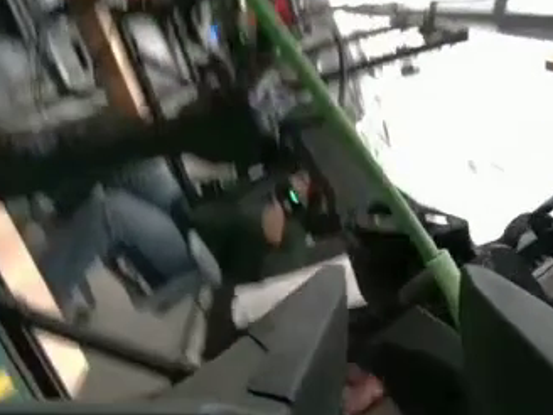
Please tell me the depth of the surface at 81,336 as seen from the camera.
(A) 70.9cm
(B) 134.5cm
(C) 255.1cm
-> A
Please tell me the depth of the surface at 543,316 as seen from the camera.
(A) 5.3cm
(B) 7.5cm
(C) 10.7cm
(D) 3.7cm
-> B
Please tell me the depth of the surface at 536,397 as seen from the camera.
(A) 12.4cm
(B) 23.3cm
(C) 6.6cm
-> C
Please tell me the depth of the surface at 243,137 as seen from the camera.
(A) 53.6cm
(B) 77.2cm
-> A
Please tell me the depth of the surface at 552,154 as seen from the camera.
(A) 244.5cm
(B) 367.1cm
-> B
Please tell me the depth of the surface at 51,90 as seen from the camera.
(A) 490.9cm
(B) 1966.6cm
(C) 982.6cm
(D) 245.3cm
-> D
